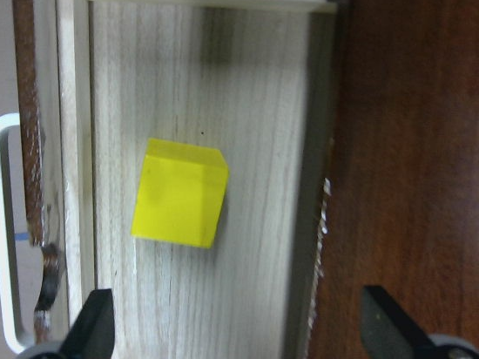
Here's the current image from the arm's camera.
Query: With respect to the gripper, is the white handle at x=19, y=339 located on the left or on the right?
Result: Left
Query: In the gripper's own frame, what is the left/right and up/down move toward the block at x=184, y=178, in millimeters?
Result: Left by 23 millimeters, then up by 34 millimeters
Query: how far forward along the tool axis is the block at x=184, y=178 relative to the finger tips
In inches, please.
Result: 2.9 inches
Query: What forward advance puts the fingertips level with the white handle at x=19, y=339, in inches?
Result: 4.0 inches
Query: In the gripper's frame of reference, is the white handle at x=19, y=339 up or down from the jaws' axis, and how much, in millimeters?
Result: Down by 81 millimeters
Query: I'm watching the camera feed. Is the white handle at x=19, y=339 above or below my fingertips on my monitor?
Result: Below
